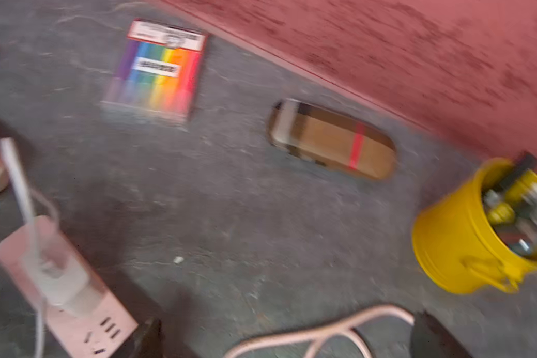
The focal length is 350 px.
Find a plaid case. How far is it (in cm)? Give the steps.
Position in the image: (331, 140)
Edges: (270, 118), (397, 160)
Size in pixels = √((397 - 270)² + (160 - 118)²) = 134 px
Actual size ≈ 16.0 cm
Distance = focal length · actual size / size in pixels = 350 · 16.0 / 134 = 41.8 cm
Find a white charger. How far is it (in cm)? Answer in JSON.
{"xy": [57, 267], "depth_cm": 22.8}
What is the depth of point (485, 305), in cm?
38.7
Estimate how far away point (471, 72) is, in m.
0.428
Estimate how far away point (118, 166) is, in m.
0.375
